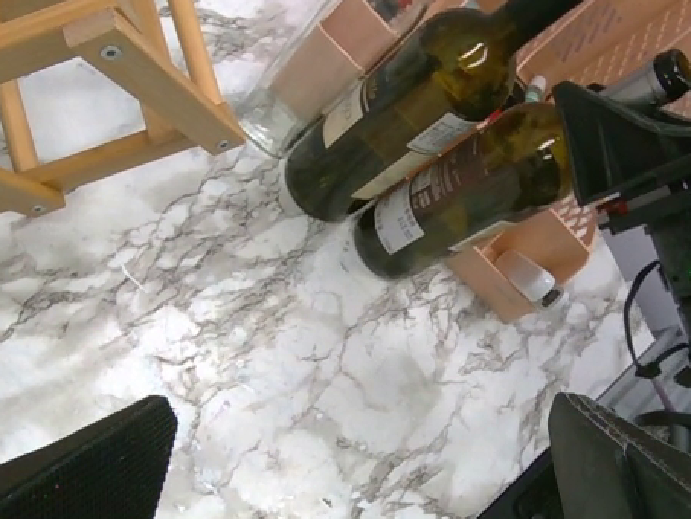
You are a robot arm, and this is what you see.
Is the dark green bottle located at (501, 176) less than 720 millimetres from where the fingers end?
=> Yep.
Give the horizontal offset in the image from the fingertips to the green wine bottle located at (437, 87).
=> 38 millimetres right.
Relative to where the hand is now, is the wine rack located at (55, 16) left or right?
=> I'm going with left.
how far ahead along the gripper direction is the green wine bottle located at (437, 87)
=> 304 millimetres forward.
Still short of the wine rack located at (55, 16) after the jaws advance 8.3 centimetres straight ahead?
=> Yep.
